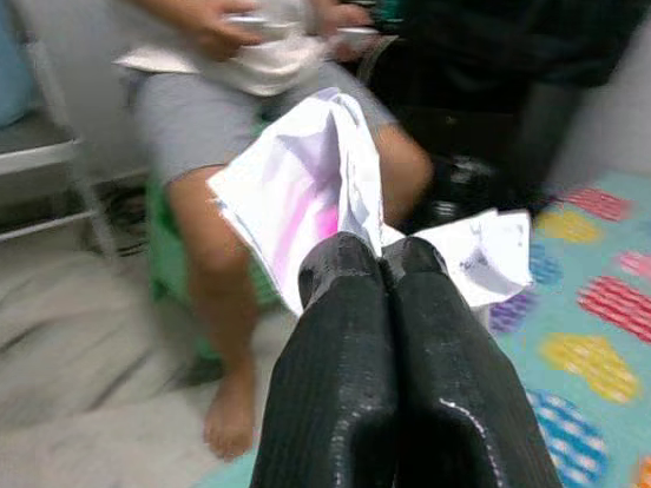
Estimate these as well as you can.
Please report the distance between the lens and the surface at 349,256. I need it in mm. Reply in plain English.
The camera is separated from the surface at 349,256 by 86 millimeters.
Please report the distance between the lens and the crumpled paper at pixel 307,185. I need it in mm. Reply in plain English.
The camera is separated from the crumpled paper at pixel 307,185 by 128 millimeters.
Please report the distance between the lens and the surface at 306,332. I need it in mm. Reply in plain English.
The camera is separated from the surface at 306,332 by 66 millimeters.
